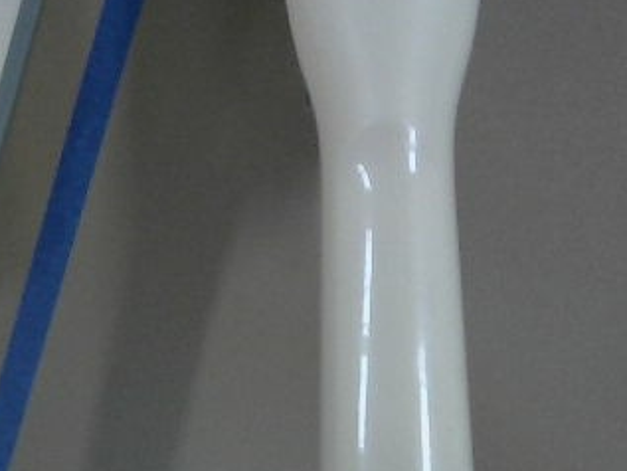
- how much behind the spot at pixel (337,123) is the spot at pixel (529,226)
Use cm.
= 10.9
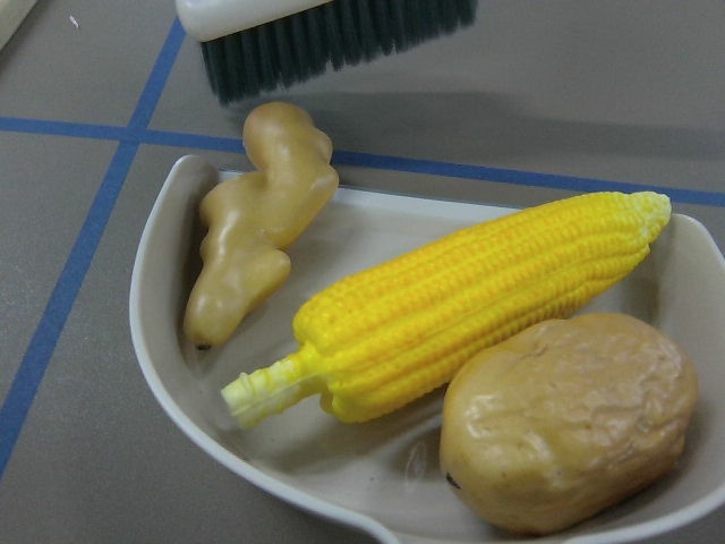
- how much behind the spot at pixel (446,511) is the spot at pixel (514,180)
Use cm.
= 9.3
